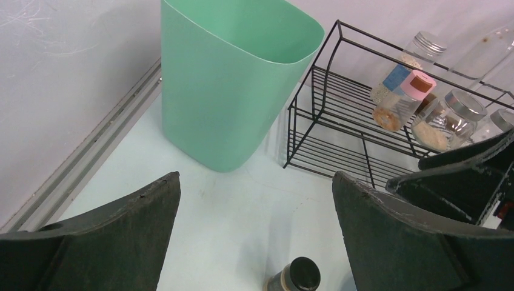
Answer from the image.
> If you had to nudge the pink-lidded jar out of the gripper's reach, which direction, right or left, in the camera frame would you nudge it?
right
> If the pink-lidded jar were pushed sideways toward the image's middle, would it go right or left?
left
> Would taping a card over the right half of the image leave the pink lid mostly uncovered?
no
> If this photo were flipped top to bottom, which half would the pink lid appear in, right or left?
right
